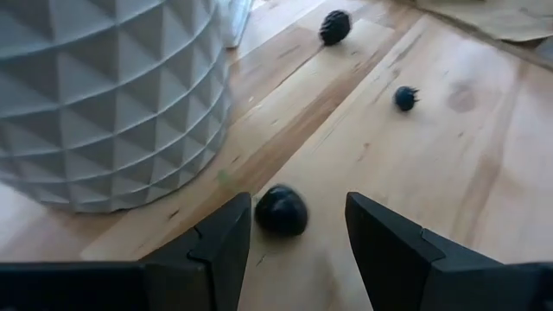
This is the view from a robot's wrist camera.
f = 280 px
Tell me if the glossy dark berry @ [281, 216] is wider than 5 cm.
no

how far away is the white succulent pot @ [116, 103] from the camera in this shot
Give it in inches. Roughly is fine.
The range from the camera to the white succulent pot @ [116, 103] is 4 in.

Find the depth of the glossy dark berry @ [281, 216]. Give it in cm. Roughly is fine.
The glossy dark berry @ [281, 216] lies at roughly 12 cm from the camera.

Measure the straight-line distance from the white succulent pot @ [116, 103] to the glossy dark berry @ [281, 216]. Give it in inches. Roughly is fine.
The white succulent pot @ [116, 103] and the glossy dark berry @ [281, 216] are 3 in apart.

